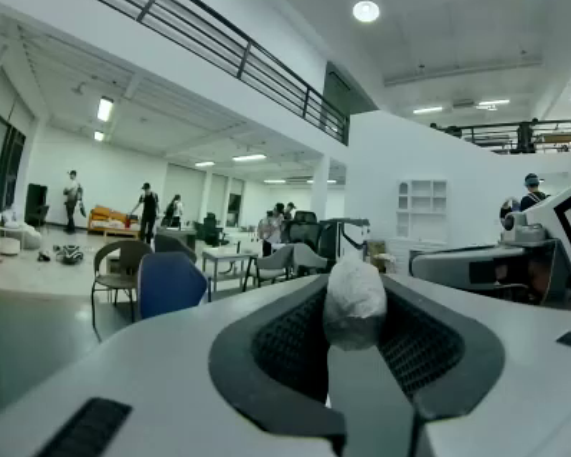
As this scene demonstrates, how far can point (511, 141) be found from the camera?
378.2 centimetres

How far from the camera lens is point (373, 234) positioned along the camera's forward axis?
4692 millimetres

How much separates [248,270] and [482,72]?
9229 millimetres

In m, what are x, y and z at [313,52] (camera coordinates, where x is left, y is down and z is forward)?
(-0.451, -4.374, 4.282)

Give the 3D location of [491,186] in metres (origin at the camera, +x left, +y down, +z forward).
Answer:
(-4.060, -0.604, 3.038)

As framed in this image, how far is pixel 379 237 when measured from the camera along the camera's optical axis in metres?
4.60

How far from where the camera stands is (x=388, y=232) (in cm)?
445.3

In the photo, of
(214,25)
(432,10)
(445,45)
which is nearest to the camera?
(214,25)

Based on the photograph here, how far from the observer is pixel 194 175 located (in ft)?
25.02

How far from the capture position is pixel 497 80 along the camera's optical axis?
13.681 feet

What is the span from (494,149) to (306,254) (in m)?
6.40

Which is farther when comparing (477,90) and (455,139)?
(477,90)

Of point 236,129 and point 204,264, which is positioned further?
point 236,129

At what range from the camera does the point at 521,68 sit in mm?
3063

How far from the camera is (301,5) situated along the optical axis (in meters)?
3.25

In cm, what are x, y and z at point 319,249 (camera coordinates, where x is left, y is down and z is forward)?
(-55.8, 37.6, 375.7)

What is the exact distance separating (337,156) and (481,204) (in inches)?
137.97

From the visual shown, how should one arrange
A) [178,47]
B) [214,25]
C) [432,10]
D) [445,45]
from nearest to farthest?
[178,47]
[214,25]
[432,10]
[445,45]

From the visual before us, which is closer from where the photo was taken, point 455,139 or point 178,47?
point 178,47

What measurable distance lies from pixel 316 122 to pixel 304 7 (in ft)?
9.21

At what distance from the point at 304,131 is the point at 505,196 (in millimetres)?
4475

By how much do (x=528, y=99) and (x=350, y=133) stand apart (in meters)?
8.72

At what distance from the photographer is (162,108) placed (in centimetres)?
361.1
